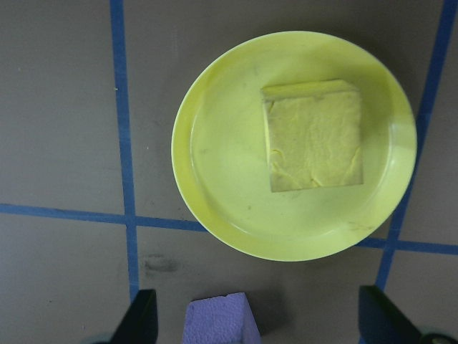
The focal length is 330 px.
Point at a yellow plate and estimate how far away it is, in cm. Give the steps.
Position in the image: (218, 141)
Endpoints: (172, 146), (416, 146)
Apparent span = 416 - 172 = 244 px
Physical span ≈ 18.4 cm
Distance = focal length * physical span / apparent span = 330 * 18.4 / 244 = 24.9 cm
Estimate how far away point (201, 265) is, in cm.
31.9
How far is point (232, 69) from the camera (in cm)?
24.7
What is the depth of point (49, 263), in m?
0.33
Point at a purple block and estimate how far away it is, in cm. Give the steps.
Position in the image: (222, 319)
Endpoints: (185, 318), (253, 318)
Apparent span = 253 - 185 = 68 px
Physical span ≈ 6.5 cm
Distance = focal length * physical span / apparent span = 330 * 6.5 / 68 = 31.5 cm
